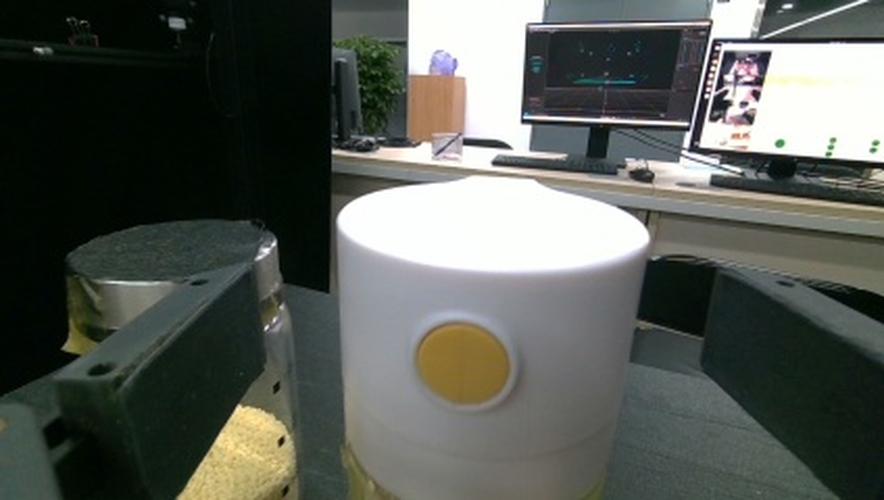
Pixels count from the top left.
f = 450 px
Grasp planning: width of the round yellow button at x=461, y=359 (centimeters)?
About 1.4 cm
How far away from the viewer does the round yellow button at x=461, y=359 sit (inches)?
About 2.6 in
